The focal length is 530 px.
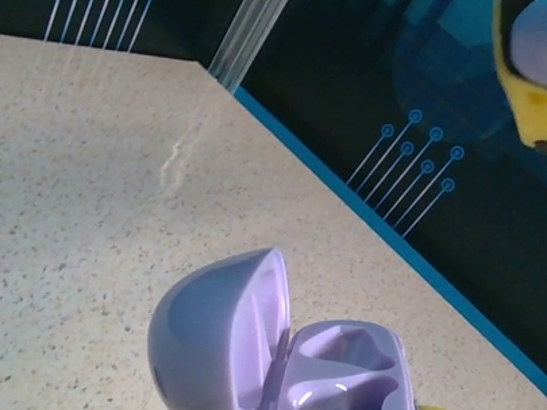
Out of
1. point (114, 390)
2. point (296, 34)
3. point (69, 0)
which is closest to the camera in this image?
point (114, 390)

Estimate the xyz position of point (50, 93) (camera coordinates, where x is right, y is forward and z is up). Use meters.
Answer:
(-0.204, 0.520, 0.101)

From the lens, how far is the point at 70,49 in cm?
61.2

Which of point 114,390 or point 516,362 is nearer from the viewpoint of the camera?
point 114,390

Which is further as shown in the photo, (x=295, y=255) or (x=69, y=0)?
(x=69, y=0)

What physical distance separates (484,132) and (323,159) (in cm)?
23.2

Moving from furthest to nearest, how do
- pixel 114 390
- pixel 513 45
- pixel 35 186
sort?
pixel 35 186 → pixel 114 390 → pixel 513 45

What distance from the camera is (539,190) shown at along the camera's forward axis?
1.993ft

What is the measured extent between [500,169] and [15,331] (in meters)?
0.55

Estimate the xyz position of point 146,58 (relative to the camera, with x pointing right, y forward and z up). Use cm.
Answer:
(-15.6, 69.6, 18.2)

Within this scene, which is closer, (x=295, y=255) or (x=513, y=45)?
(x=513, y=45)

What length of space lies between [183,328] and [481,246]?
0.65 metres

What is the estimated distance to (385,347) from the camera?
8.2cm

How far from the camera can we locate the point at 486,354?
56.8 centimetres

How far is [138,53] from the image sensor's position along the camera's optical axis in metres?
0.70

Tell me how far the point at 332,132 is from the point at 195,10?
0.24 metres

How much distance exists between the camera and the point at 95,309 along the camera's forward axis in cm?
34.7

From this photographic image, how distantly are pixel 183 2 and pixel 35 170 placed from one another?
0.36 m

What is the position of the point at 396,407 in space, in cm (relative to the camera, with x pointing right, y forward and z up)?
(1.7, 6.8, -2.8)

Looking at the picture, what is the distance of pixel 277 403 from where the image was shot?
0.07 m

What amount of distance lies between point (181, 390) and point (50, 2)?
0.60 m

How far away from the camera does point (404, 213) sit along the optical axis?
0.71 meters

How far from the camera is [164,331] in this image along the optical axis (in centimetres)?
6.8
